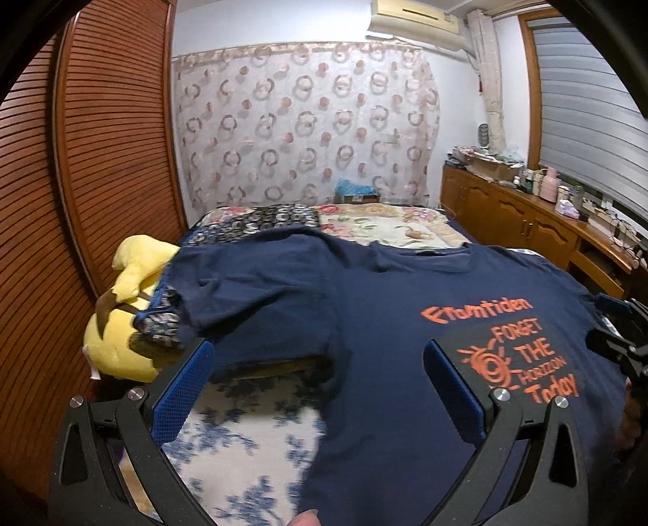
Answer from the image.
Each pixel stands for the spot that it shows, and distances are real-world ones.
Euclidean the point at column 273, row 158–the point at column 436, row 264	186 centimetres
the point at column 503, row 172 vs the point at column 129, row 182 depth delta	64 centimetres
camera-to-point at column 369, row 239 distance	112 centimetres
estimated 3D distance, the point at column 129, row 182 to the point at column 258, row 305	89 centimetres
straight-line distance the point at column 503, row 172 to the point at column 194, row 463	206 centimetres
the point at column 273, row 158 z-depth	189 centimetres
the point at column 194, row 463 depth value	14 centimetres
